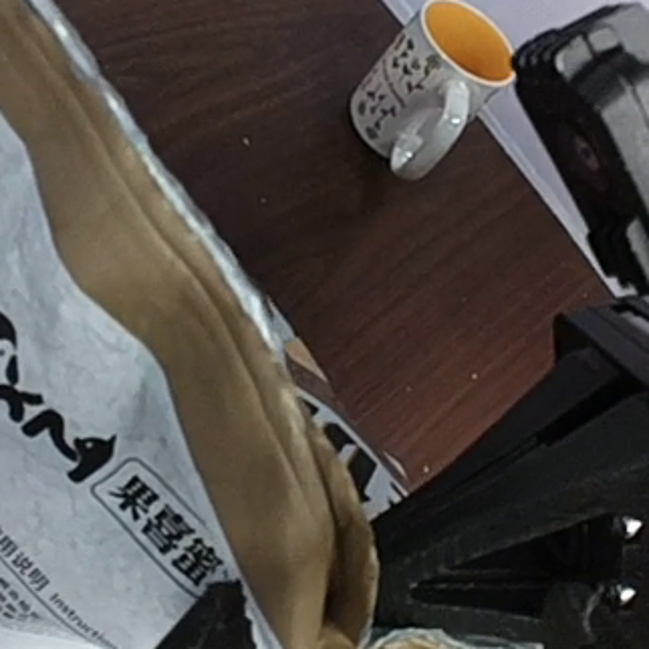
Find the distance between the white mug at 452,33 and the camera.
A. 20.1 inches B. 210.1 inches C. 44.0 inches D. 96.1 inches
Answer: A.
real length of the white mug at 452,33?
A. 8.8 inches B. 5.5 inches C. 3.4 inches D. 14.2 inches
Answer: B.
